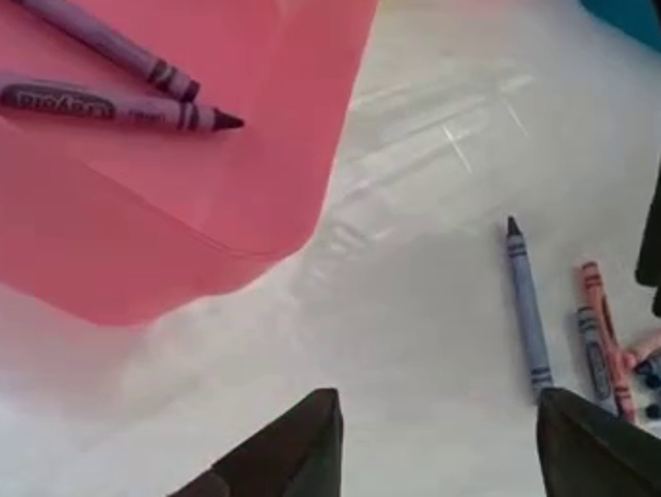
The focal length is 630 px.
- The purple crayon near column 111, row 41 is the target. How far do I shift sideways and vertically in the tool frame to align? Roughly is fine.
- It's 4 in left and 3 in up.
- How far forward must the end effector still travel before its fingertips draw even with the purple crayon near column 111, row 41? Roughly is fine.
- 5 in ahead.
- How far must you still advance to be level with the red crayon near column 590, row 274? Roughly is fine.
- About 8 in along the axis.
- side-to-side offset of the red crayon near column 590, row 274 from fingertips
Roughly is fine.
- Estimate: 4 in right.
